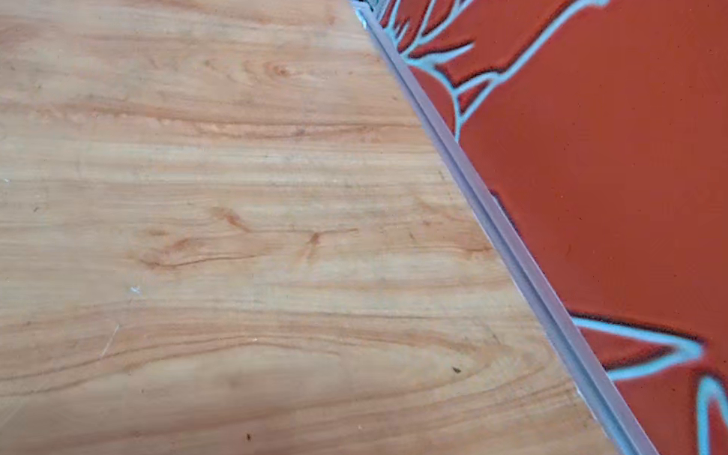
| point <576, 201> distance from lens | 34 centimeters. |
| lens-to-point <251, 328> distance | 20 centimeters. |
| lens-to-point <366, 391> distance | 20 centimeters. |
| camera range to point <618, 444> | 26 centimeters. |
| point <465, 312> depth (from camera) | 26 centimeters. |
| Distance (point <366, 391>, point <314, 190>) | 10 centimeters. |
